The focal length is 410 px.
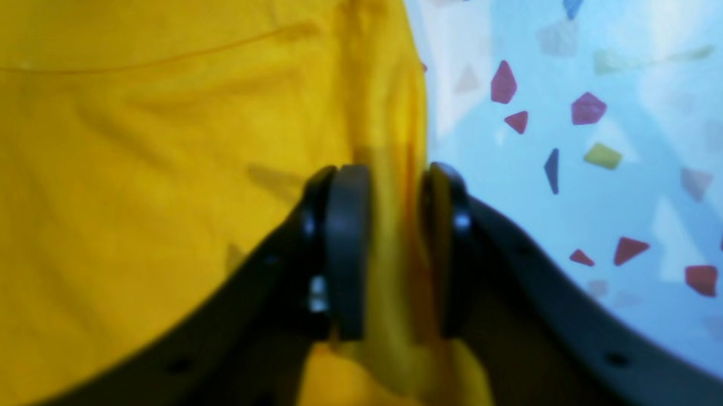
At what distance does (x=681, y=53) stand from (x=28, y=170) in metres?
0.22

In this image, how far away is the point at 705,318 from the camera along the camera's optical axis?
0.355ft

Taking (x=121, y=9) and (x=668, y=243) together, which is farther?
(x=121, y=9)

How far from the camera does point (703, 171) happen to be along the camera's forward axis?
0.357 ft

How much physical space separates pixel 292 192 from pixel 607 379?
107mm

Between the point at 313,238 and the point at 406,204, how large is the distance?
2.9cm

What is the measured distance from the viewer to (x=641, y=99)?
0.11 m

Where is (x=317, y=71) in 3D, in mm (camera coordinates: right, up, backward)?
(-14, 43, -135)

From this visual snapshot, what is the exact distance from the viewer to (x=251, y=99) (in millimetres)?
139

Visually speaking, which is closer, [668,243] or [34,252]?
[668,243]

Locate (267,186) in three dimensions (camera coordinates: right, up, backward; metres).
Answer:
(-0.031, 0.005, -0.139)

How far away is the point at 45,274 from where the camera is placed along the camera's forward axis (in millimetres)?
155

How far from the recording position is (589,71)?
116 millimetres

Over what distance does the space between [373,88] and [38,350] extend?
0.501 ft

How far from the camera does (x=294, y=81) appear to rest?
13.7 cm

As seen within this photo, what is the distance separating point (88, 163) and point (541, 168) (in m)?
0.15

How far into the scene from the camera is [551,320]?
5.9cm

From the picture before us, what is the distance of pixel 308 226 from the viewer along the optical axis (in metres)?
0.09

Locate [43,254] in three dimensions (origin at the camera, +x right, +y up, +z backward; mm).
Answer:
(-113, -18, -155)

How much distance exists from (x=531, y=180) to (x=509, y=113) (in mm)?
21
